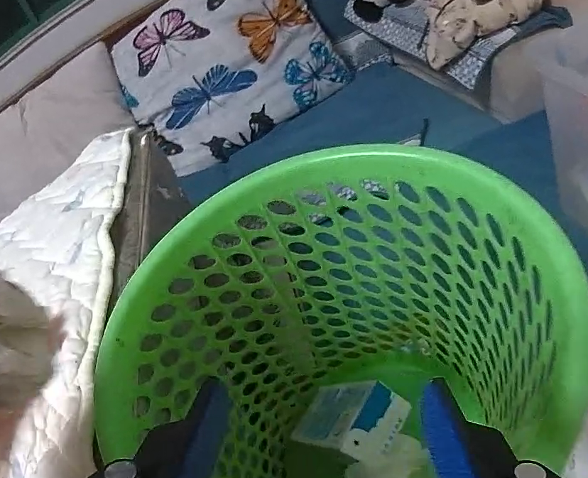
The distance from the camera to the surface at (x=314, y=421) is thirty-six centimetres.
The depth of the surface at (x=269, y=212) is thirty-two centimetres.
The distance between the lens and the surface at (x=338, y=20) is one hundred twenty centimetres.
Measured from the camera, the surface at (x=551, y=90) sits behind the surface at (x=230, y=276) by twelve centimetres.
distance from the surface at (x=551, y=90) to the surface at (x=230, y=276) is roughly forty-three centimetres
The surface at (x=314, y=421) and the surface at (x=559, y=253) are twenty-six centimetres apart.
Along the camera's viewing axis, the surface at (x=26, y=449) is twenty-two centimetres out.
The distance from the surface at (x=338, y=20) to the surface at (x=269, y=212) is one hundred ten centimetres.
